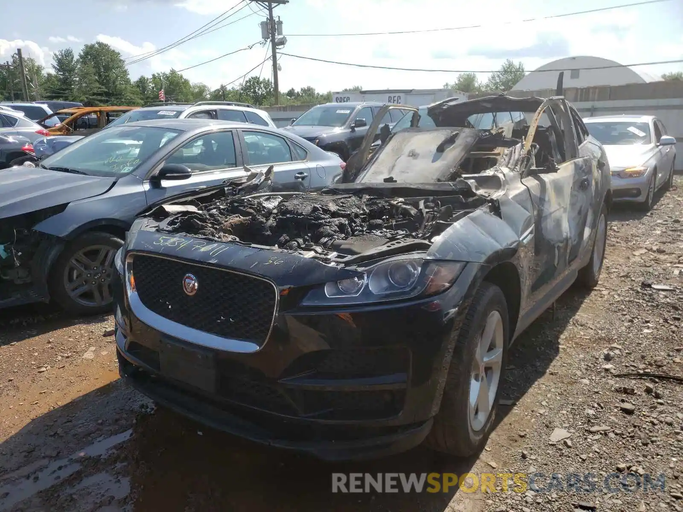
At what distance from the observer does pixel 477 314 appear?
8.16 ft

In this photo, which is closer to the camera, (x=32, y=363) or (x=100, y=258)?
(x=32, y=363)

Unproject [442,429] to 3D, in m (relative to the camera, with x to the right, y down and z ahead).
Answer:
(0.46, 0.79, 2.47)

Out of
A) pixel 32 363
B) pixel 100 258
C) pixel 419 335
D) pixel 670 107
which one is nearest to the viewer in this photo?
pixel 419 335

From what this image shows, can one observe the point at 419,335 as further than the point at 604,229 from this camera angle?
No

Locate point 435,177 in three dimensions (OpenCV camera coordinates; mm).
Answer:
(673, -560, 3889)

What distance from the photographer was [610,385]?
344 cm

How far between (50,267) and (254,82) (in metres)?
67.5

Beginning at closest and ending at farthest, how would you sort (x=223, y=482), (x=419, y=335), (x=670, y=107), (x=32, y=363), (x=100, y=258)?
(x=419, y=335), (x=223, y=482), (x=32, y=363), (x=100, y=258), (x=670, y=107)

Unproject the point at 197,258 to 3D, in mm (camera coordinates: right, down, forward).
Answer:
(-661, 11, 2488)

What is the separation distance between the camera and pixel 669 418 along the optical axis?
3027mm

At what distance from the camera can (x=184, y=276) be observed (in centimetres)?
256

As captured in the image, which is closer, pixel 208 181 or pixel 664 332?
pixel 664 332

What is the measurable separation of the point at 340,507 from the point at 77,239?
315 cm

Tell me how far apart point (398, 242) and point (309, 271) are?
461 mm

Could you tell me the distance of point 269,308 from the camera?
229 centimetres

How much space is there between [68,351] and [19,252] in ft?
2.87

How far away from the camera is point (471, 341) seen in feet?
8.00

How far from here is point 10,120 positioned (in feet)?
40.2

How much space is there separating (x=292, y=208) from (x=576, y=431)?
2027mm

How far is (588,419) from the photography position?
3.07 metres

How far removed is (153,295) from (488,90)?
7724cm

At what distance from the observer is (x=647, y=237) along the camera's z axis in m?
7.35
